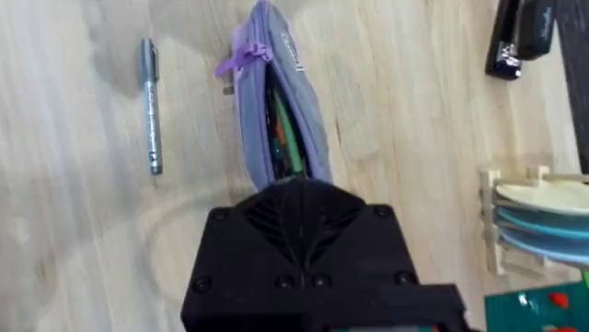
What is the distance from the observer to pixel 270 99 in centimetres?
31.1

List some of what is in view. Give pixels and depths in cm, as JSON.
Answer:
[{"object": "silvery pen", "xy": [151, 105], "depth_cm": 35.5}]

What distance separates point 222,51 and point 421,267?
344mm

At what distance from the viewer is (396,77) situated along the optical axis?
0.404 meters

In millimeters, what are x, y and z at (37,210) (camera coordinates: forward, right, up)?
(345, -268, -51)

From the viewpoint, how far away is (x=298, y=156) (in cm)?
33.6

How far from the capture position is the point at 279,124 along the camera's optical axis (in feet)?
1.112

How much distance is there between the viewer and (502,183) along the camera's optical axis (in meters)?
0.395

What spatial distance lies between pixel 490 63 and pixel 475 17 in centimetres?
6.1

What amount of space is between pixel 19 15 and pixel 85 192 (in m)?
0.191

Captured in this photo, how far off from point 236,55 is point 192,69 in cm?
10.3

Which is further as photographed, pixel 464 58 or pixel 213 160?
pixel 464 58

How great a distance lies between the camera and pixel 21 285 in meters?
0.343

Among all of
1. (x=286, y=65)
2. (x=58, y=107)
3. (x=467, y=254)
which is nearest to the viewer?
(x=286, y=65)

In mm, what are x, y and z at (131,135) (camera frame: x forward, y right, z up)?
(359, -178, 28)

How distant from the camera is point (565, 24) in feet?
4.634

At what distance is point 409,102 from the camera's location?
40.7cm

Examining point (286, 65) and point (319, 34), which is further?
point (319, 34)
